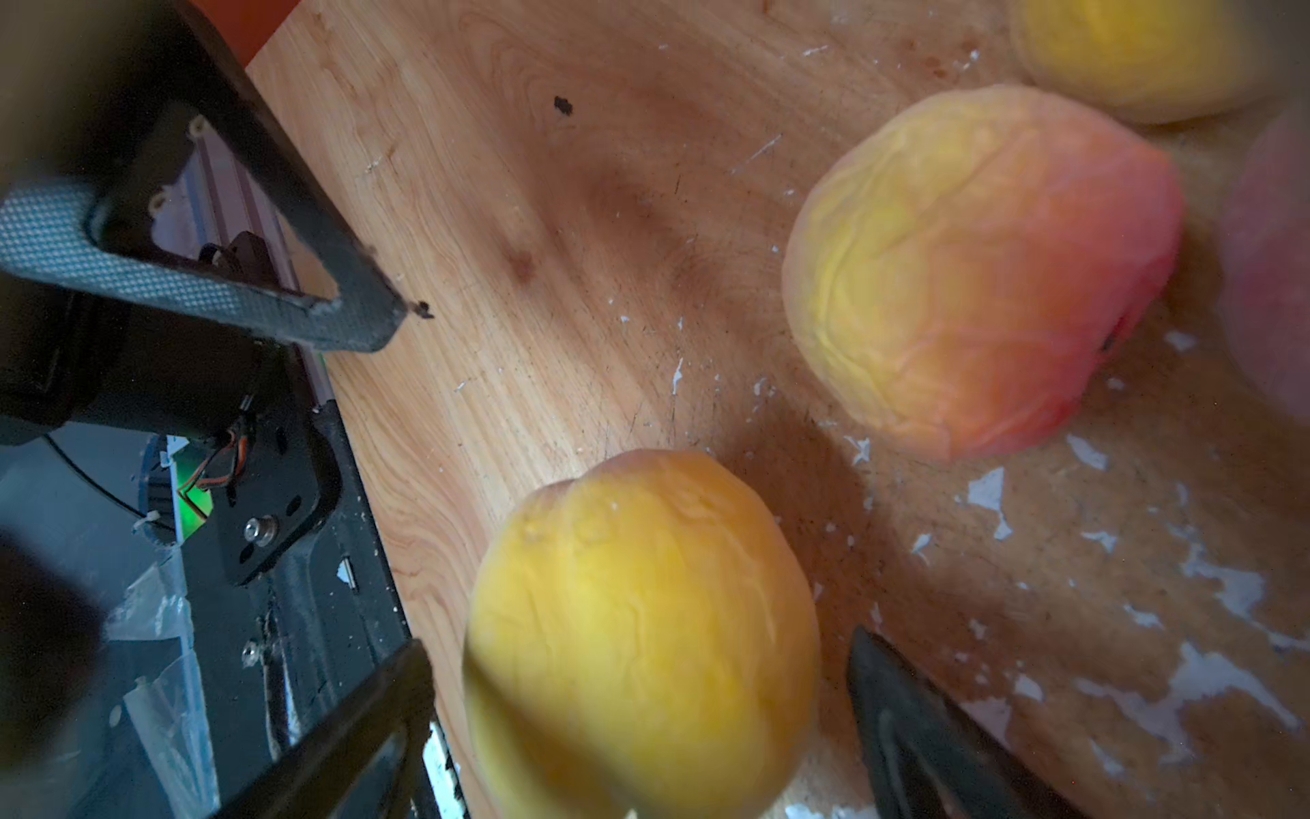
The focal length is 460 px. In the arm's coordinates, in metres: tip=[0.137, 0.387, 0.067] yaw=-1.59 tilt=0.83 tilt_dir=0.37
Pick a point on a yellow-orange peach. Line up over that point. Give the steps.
Yellow-orange peach: at (638, 623)
Going straight down, the gripper lands at: (644, 662)
Error right in the picture: about 0.007 m
Error up in the picture: about 0.010 m
Picture right, in the arm's axes = (cos(yaw), sin(yaw)) = (cos(-1.59), sin(-1.59)) = (-0.019, -1.000)
Picture up, in the arm's axes = (-sin(yaw), cos(yaw)) = (1.000, -0.019)
Move = error right * picture right + error up * picture up = 0.007 * (-0.019, -1.000) + 0.010 * (1.000, -0.019) = (0.010, -0.007) m
New position = tip + move = (0.137, 0.387) + (0.010, -0.007) = (0.147, 0.380) m
Length of the move = sqrt(0.010^2 + (-0.007)^2) = 0.012 m
Already lined up (within 0.02 m)? 0.012 < 0.02, so yes
